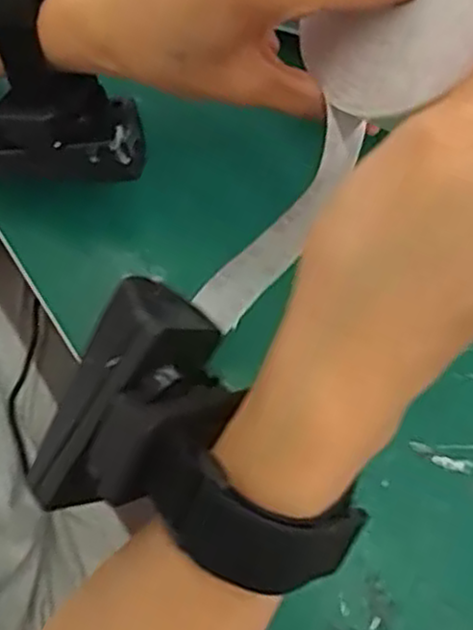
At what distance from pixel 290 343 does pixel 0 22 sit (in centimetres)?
17.5

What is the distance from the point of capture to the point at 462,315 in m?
0.176

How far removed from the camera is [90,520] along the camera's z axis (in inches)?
18.59

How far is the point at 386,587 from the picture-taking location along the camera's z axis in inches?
11.68

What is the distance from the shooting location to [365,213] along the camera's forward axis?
0.173m

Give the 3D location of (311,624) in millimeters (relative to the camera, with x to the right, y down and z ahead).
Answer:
(28, 116, 290)

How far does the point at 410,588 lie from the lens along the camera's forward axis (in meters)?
0.297

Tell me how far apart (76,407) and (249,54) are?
0.128m

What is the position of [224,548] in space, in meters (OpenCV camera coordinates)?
(-0.003, 0.059, 0.193)

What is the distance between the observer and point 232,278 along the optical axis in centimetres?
27.5

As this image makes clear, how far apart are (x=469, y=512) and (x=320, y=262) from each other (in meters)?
0.172

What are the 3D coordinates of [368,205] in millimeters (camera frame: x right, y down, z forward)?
(31, -26, 172)

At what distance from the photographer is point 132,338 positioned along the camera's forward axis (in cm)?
20.2

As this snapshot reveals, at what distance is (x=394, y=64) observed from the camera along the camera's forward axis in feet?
0.746

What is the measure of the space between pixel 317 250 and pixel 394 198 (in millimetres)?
22

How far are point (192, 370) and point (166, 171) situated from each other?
16.4 cm

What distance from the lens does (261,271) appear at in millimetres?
274
